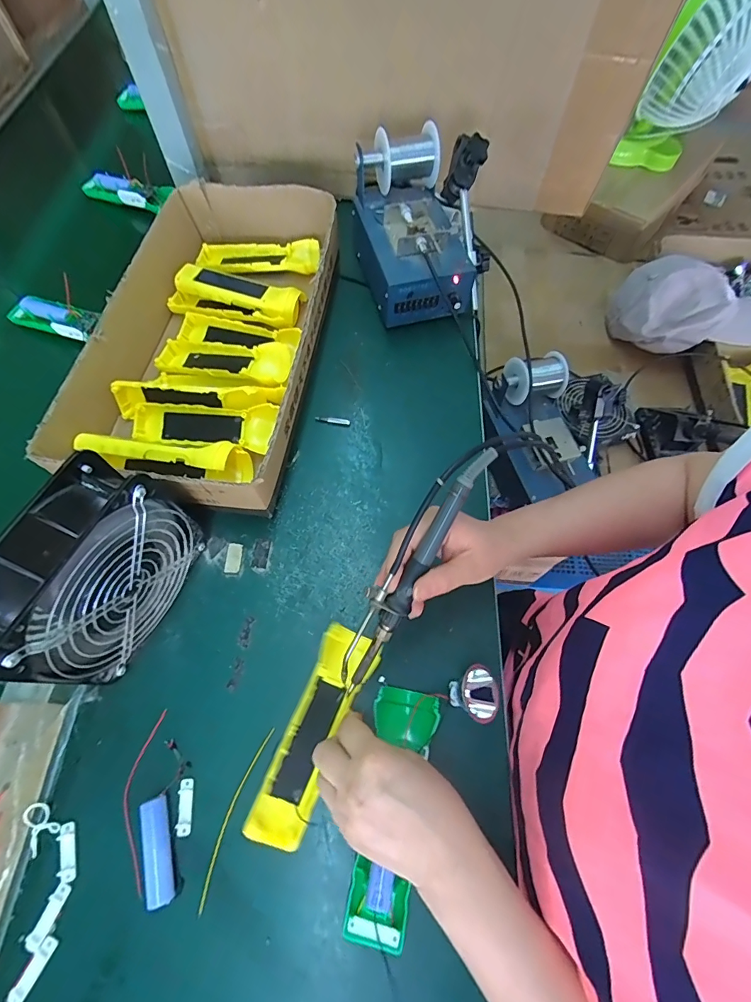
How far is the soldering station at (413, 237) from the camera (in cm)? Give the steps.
Edge pixels: (427, 120), (418, 322)
Physical size ≈ 26.1 cm
Apparent size = √((427 - 418)² + (322 - 120)²) = 202 px
Focal length ≈ 420 px
Distance from the camera = focal length × physical size / apparent size = 420 × 26.1 / 202 = 54.3 cm
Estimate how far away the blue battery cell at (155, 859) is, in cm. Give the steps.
Edge pixels: (153, 798), (161, 908)
Physical size ≈ 8.2 cm
Apparent size = √((161 - 153)² + (908 - 798)²) = 110 px
Distance from the camera = focal length × physical size / apparent size = 420 × 8.2 / 110 = 31.3 cm
